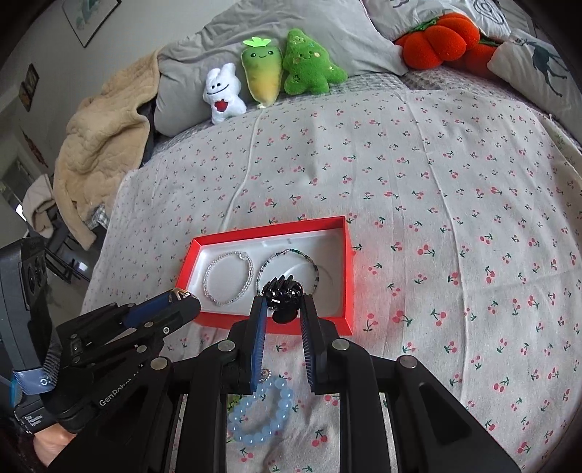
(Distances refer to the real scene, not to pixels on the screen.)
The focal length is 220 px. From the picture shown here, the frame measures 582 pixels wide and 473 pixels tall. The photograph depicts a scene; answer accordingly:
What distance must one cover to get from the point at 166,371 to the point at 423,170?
0.34 m

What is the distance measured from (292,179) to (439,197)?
20.9 centimetres

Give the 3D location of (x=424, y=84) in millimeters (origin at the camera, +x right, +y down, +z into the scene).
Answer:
(367, -426, 386)

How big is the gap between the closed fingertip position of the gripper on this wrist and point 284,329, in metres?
0.08

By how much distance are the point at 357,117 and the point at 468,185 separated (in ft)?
0.70

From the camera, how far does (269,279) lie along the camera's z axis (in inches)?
8.38

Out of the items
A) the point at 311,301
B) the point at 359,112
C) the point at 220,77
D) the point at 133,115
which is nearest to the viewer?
the point at 311,301

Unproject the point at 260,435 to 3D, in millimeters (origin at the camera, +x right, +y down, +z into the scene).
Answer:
(-23, 178, 151)

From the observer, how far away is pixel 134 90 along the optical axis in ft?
2.17

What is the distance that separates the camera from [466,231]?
0.18 m

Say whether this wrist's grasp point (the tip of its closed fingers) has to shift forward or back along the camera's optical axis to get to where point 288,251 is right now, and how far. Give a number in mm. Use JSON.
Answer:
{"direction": "forward", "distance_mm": 91}

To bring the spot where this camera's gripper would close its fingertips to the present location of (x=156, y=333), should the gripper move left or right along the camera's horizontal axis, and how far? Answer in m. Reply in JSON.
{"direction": "left", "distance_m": 0.086}

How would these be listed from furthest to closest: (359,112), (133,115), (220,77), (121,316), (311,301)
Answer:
(133,115)
(220,77)
(359,112)
(121,316)
(311,301)

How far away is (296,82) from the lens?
47.0 cm

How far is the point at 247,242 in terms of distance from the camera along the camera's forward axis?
9.47 inches

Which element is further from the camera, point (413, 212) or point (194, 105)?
point (194, 105)

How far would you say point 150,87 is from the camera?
25.23 inches

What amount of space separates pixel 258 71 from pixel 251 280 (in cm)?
55.9

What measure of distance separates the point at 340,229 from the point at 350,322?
0.09 m

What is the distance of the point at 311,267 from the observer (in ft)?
0.67

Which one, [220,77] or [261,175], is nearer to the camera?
[261,175]

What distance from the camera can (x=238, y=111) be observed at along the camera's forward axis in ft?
1.82

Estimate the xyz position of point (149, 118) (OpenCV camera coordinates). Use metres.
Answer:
(-0.581, -0.545, 0.712)

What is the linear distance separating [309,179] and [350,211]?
0.305 feet

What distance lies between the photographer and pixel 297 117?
372mm

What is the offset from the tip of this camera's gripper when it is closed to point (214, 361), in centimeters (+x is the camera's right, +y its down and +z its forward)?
(-2.6, 0.5, -6.0)
